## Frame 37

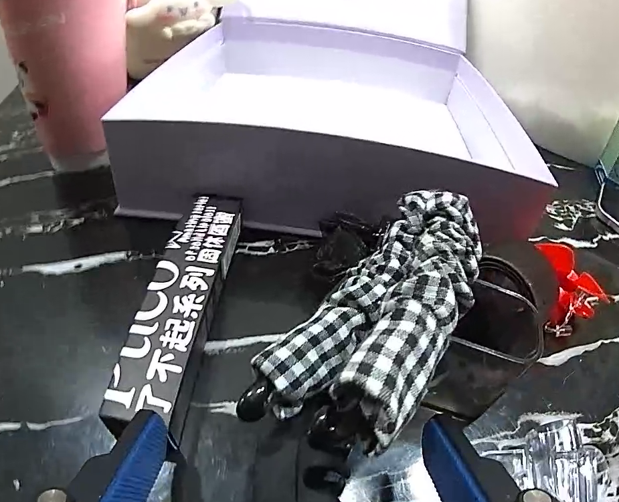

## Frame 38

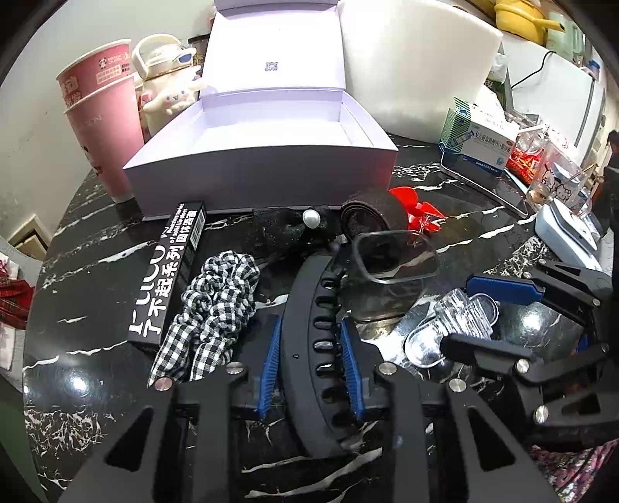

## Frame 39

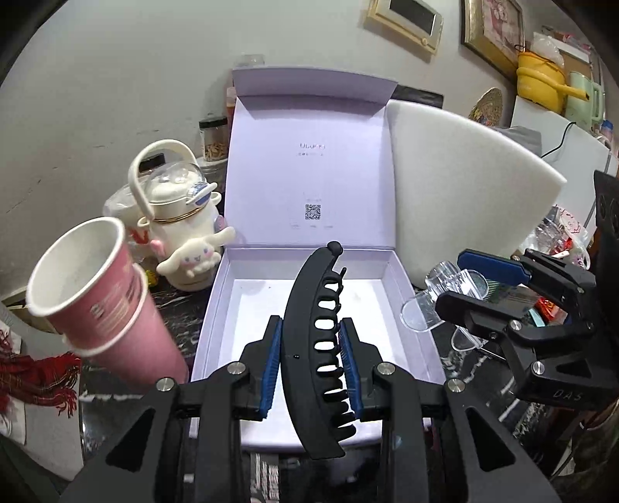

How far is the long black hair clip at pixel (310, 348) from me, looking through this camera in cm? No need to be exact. 10 centimeters.
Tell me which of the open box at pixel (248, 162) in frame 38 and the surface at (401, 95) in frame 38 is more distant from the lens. The surface at (401, 95) in frame 38.
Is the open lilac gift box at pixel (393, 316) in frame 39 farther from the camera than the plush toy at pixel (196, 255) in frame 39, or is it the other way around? The open lilac gift box.
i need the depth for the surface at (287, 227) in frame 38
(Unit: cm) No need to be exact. 13 centimeters.
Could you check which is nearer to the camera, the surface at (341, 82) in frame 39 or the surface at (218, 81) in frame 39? The surface at (341, 82) in frame 39.
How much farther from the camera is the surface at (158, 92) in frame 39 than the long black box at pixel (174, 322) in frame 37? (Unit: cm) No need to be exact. 16 centimeters.
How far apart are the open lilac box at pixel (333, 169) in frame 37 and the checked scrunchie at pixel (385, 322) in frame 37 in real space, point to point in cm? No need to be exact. 11 centimeters.
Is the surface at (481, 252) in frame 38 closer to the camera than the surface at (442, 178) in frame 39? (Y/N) Y.
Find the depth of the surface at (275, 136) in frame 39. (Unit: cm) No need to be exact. 28 centimeters.
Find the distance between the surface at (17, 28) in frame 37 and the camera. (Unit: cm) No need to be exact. 16 centimeters.
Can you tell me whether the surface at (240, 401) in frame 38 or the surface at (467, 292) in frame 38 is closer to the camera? The surface at (240, 401) in frame 38.
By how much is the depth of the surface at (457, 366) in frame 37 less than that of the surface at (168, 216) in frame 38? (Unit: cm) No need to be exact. 6 centimeters.
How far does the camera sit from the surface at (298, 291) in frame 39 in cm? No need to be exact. 12 centimeters.
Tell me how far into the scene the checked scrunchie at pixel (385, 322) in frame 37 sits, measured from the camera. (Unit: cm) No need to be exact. 9 centimeters.
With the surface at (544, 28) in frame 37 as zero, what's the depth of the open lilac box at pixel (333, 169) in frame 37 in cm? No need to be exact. -11 centimeters.
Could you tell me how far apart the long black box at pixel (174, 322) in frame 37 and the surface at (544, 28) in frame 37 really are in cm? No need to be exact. 38 centimeters.
